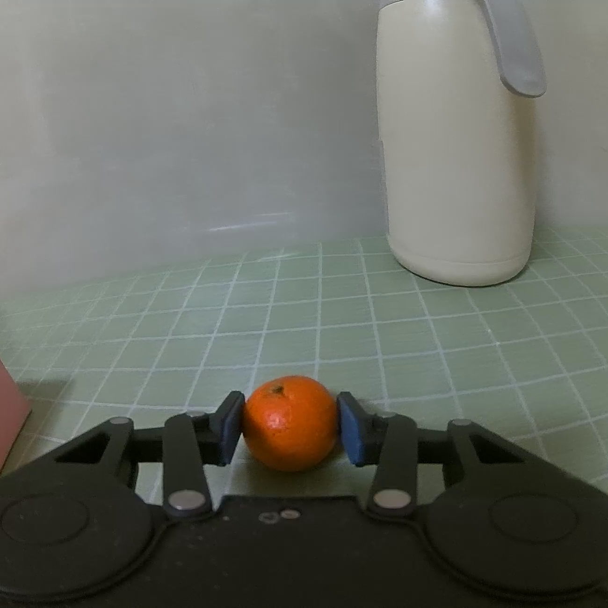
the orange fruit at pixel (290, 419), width Close to 0.034 meters.
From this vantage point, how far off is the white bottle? I'd say 0.146 meters.
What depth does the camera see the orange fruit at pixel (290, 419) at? Close to 0.114 meters.
